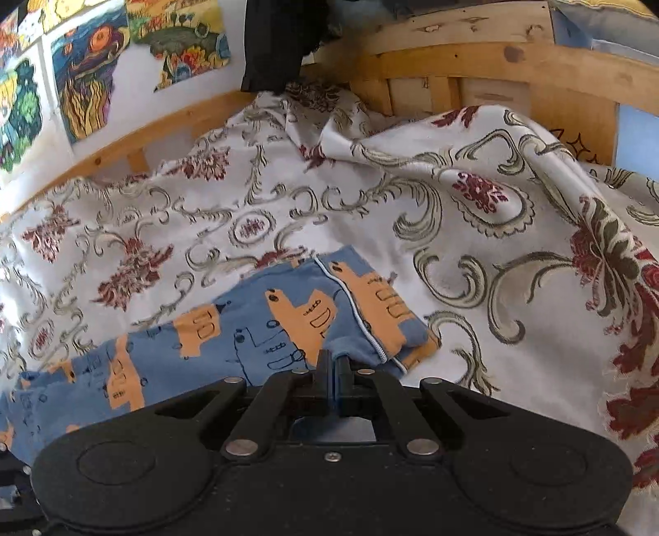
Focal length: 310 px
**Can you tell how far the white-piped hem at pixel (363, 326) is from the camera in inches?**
7.2 inches

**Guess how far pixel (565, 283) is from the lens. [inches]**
5.9 inches

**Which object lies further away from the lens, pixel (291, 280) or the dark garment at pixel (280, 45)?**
the dark garment at pixel (280, 45)

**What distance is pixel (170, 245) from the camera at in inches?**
16.9 inches

